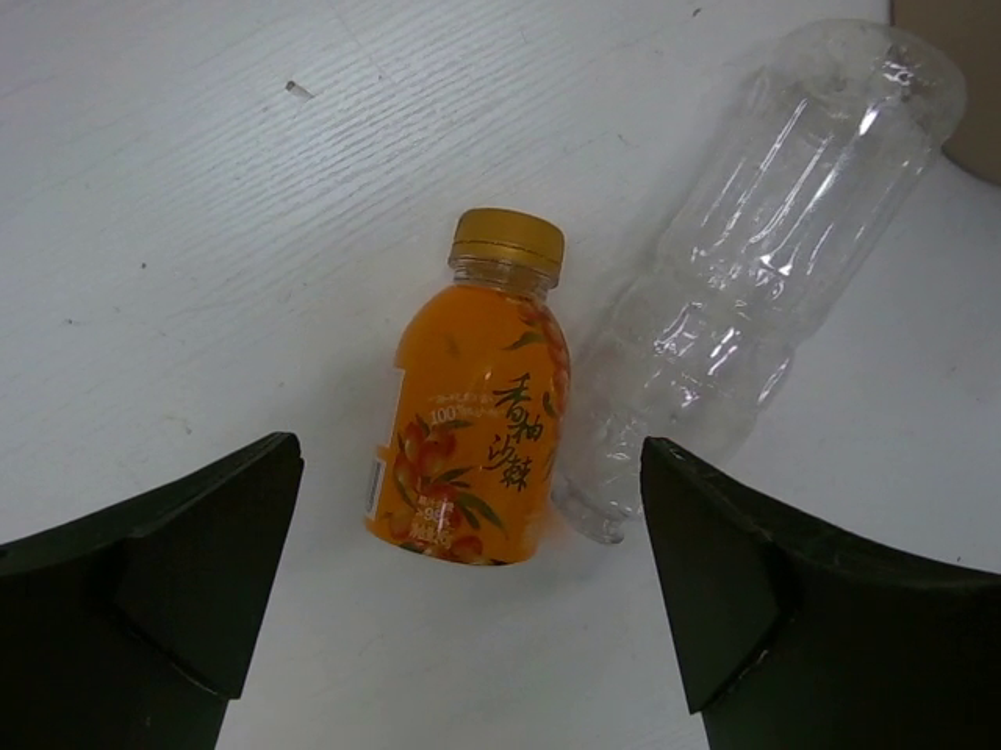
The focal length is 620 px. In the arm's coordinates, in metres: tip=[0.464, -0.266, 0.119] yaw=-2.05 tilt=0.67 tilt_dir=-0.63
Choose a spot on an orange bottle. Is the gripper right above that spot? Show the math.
Orange bottle: pixel (463, 467)
Spot straight below the gripper: (457, 408)
Offset right in the picture ~ 0.002 m
Offset up in the picture ~ -0.018 m
Picture right, in the arm's axes = (cos(yaw), sin(yaw)) = (cos(-2.05), sin(-2.05)) = (-0.461, -0.887)
Picture up, in the arm's axes = (-sin(yaw), cos(yaw)) = (0.887, -0.461)
Move = offset right * picture right + offset up * picture up = 0.002 * (-0.461, -0.887) + (-0.018) * (0.887, -0.461) = (-0.017, 0.007) m
New position = tip + move = (0.464, -0.266) + (-0.017, 0.007) = (0.447, -0.259) m
Length of the move = sqrt((-0.017)**2 + 0.007**2) = 0.018 m
Lined up (within 0.02 m)? 0.018 < 0.02, so yes
